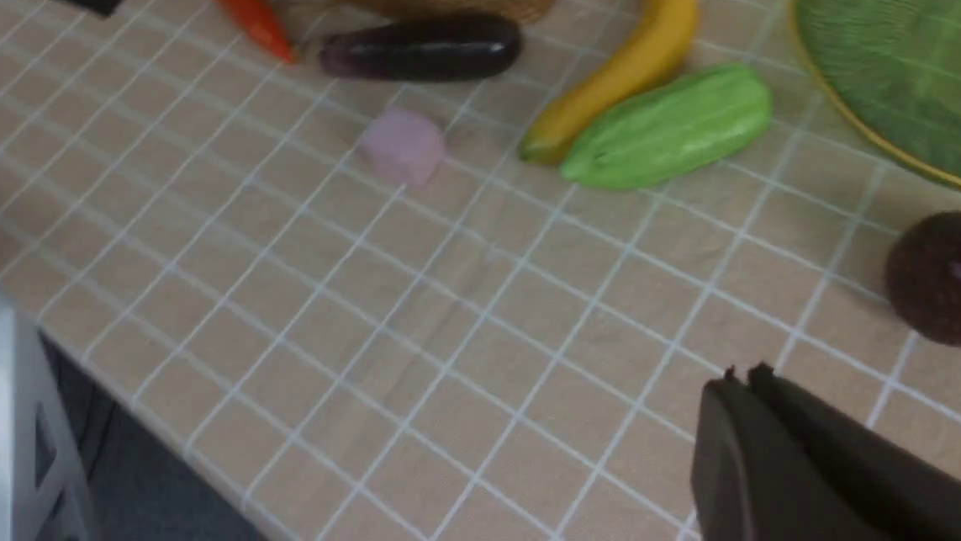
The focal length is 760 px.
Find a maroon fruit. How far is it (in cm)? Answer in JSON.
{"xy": [935, 275], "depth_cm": 35.1}
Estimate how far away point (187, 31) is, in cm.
59.8
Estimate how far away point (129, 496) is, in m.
1.292
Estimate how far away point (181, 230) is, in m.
0.506
